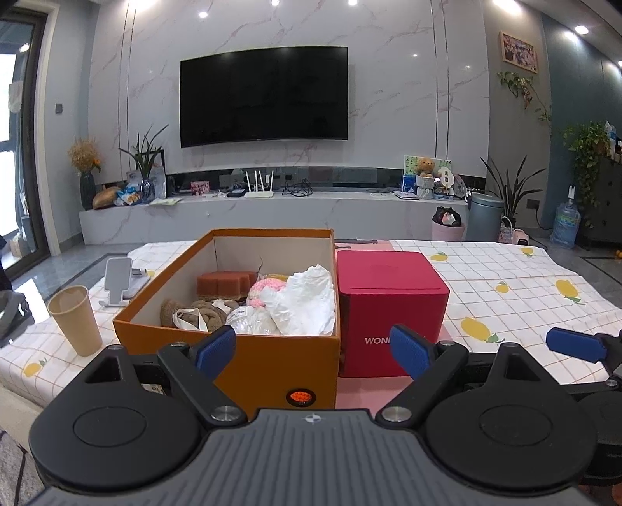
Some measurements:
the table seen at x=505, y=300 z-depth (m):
0.46
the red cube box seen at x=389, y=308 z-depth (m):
0.27
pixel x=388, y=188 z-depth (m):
2.03
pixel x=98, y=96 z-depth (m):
1.68
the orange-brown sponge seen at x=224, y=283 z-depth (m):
0.37
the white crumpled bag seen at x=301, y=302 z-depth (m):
0.32
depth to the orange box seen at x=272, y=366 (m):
0.21
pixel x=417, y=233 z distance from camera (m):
1.87
